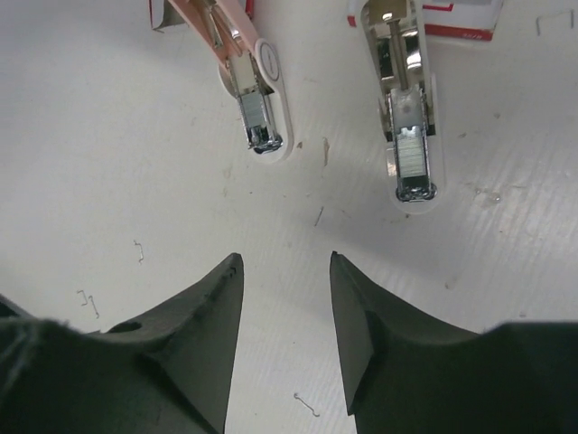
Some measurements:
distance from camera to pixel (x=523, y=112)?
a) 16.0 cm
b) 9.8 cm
a) 16.0 cm
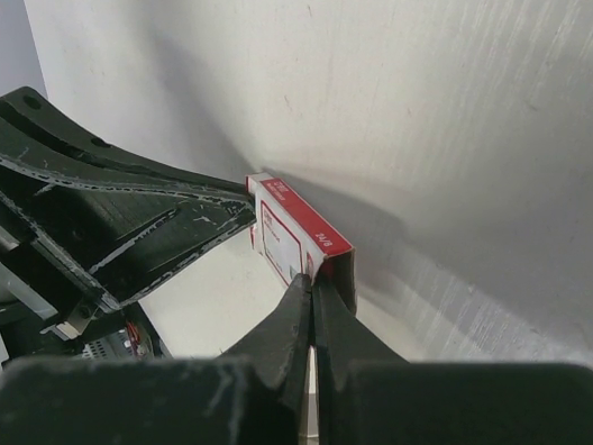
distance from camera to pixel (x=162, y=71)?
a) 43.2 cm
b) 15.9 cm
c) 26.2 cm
c) 26.2 cm
